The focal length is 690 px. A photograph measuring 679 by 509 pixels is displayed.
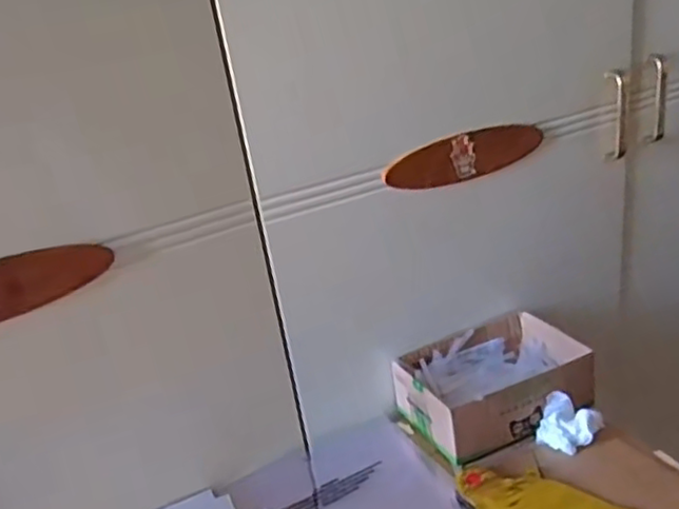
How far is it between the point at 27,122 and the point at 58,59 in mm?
71

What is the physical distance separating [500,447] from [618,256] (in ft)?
1.065

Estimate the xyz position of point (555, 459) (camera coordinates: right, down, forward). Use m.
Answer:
(0.220, 0.210, 0.687)

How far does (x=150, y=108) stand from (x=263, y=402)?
33.6 centimetres

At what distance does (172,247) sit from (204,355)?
0.116 meters

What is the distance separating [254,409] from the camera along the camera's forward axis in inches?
28.74

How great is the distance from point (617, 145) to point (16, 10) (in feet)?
2.125

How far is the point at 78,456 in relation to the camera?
672mm

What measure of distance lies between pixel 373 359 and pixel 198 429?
8.39 inches

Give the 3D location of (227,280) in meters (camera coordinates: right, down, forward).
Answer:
(-0.115, 0.028, 0.724)

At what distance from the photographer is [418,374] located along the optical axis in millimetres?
728

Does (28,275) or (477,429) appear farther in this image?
(477,429)

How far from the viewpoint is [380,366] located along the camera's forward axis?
2.654ft

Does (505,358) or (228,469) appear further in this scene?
(505,358)

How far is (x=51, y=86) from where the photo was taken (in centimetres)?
71.6

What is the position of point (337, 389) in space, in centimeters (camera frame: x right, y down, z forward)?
(-0.1, 15.3, 77.7)

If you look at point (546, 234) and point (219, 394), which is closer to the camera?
point (219, 394)

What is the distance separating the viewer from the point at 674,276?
131.9 centimetres

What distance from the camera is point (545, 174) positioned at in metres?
0.831

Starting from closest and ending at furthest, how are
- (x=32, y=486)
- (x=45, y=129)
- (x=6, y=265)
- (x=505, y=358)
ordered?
1. (x=6, y=265)
2. (x=32, y=486)
3. (x=45, y=129)
4. (x=505, y=358)

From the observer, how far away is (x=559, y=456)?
68.8 centimetres

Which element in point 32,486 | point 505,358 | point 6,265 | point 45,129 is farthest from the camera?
point 505,358

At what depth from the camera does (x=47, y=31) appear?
71.2 centimetres
